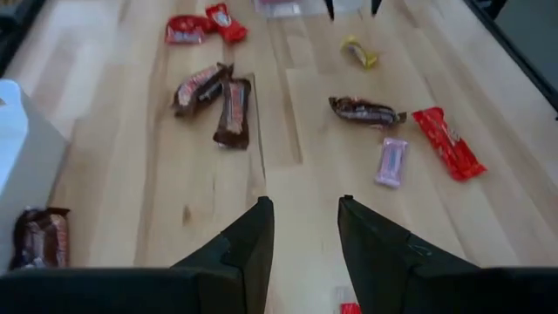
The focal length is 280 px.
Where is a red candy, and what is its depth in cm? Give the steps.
Pixel: (466, 168)
Opposite edges: (423, 111), (472, 177)
Apparent span = √((472 - 423)² + (177 - 111)²) = 82 px
True span ≈ 8.7 cm
Depth = focal length · true span / apparent span = 280 · 8.7 / 82 = 29.7 cm
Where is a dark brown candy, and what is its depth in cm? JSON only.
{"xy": [231, 136], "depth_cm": 31.5}
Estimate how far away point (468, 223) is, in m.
0.27
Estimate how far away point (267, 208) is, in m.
0.10
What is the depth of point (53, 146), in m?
0.31
